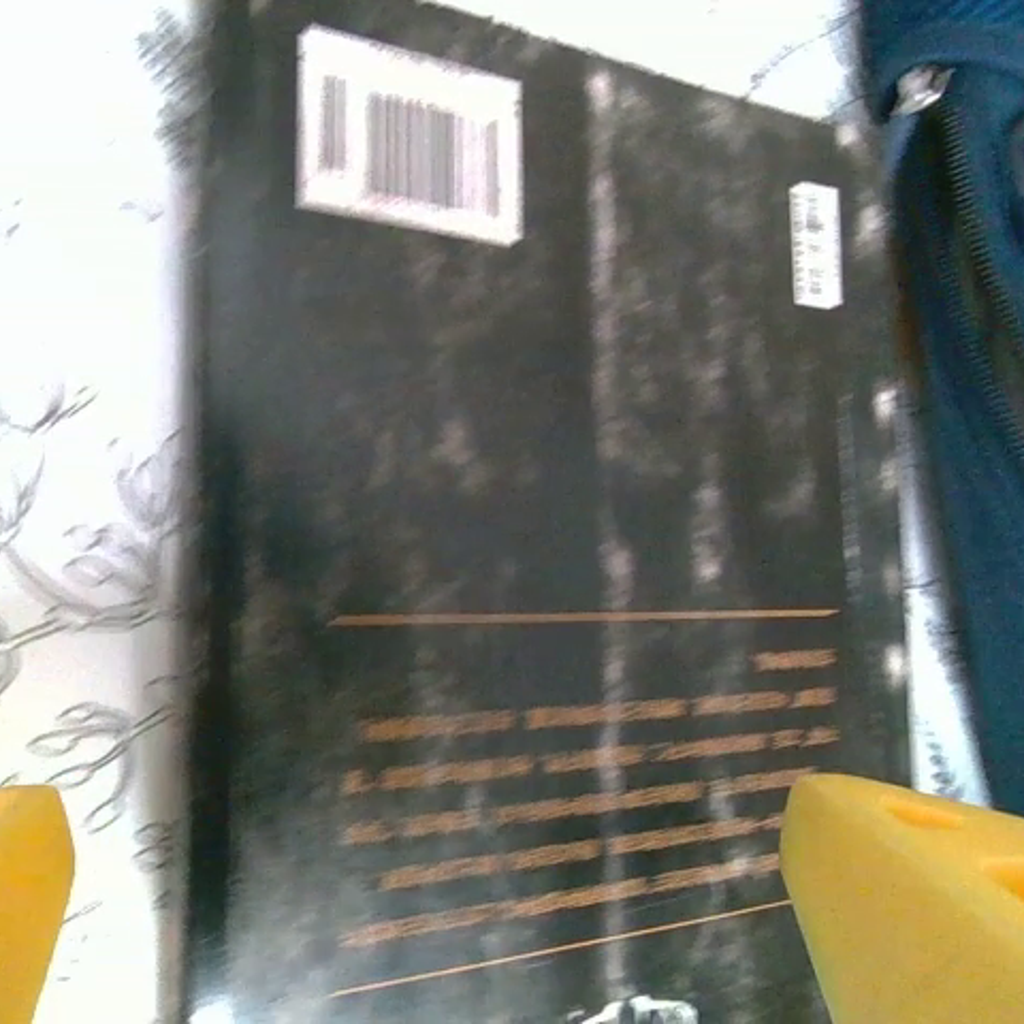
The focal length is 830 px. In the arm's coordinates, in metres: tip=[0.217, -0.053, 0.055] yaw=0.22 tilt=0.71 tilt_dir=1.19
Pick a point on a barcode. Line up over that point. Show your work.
Barcode: pixel (410, 137)
Spot straight below the gripper: (336, 772)
Gap right in the image ≈ 0.013 m
Gap up in the image ≈ 0.100 m
Image right, in the arm's axes = (cos(yaw), sin(yaw)) = (cos(0.22), sin(0.22)) = (0.976, 0.218)
Image up, in the arm's axes = (-sin(yaw), cos(yaw)) = (-0.218, 0.976)
Move = gap right × image right + gap up × image up = 0.013 × (0.976, 0.218) + 0.100 × (-0.218, 0.976) = (-0.009, 0.100) m
New position = tip + move = (0.217, -0.053) + (-0.009, 0.100) = (0.208, 0.047) m
Length of the move = √((-0.009)² + 0.100²) = 0.100 m
Already lined up (within 0.02 m)? 0.100 ≥ 0.02, so no
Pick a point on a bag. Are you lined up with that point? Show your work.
Bag: pixel (973, 84)
Spot straight below the gripper: (336, 772)
Gap right in the image ≈ 0.145 m
Gap up in the image ≈ 0.136 m
Image right, in the arm's axes = (cos(yaw), sin(yaw)) = (cos(0.22), sin(0.22)) = (0.976, 0.218)
Image up, in the arm's axes = (-sin(yaw), cos(yaw)) = (-0.218, 0.976)
Move = gap right × image right + gap up × image up = 0.145 × (0.976, 0.218) + 0.136 × (-0.218, 0.976) = (0.112, 0.164) m
New position = tip + move = (0.217, -0.053) + (0.112, 0.164) = (0.329, 0.111) m
Length of the move = √(0.112² + 0.164²) = 0.199 m
Lined up (within 0.02 m)? 0.199 ≥ 0.02, so no
